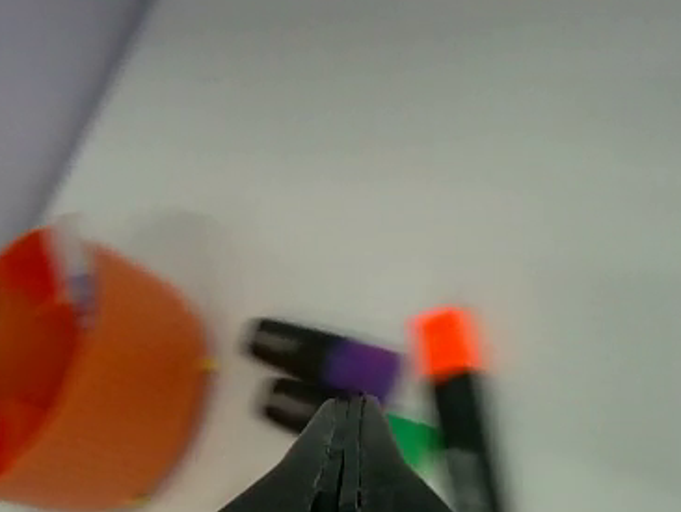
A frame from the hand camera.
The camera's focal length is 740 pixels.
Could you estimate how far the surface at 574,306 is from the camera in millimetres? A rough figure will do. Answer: ~311 millimeters
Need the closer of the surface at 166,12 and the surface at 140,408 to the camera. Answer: the surface at 140,408
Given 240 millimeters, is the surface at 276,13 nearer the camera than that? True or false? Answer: false
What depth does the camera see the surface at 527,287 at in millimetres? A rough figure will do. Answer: ~329 millimeters
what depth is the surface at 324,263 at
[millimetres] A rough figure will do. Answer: ~412 millimeters
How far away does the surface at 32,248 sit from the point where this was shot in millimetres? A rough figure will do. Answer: ~429 millimeters
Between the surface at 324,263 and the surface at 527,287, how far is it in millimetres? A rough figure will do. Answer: ~125 millimeters
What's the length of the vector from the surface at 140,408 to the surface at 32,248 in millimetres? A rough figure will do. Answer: ~129 millimeters
